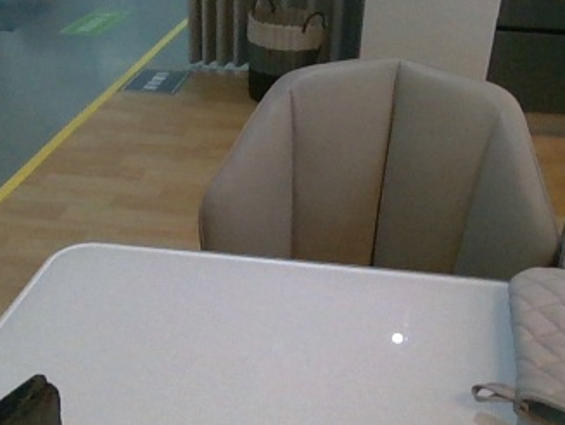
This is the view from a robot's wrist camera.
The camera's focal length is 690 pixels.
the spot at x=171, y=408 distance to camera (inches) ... 23.3
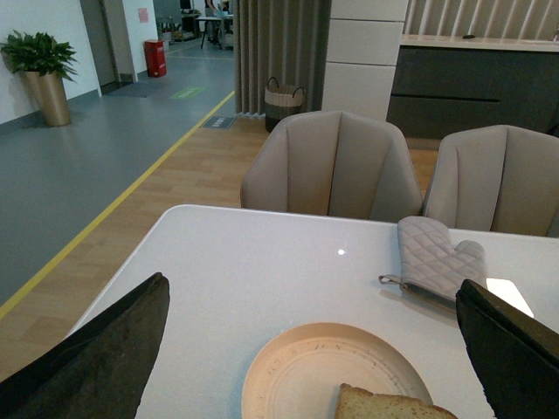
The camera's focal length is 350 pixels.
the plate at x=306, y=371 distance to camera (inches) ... 18.3
